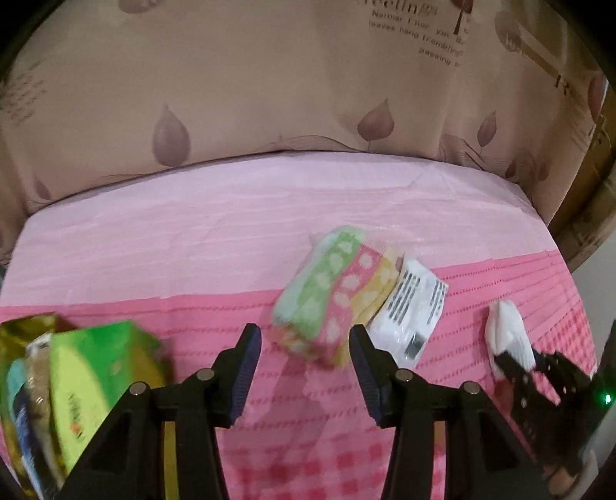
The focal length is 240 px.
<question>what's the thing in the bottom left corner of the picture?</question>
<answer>it's an open green and gold box with some packets in it.</answer>
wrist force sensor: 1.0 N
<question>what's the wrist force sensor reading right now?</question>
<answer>the wrist force sensor reads 1.0 N.</answer>
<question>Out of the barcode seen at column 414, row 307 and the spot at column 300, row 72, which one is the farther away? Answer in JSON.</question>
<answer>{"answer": "spot at column 300, row 72"}</answer>
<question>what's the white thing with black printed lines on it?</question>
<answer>it's a printed label with barcode markings.</answer>
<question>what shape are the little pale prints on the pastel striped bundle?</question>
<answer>heart shaped</answer>
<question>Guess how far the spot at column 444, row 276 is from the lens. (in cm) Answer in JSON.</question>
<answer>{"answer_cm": 23.2}</answer>
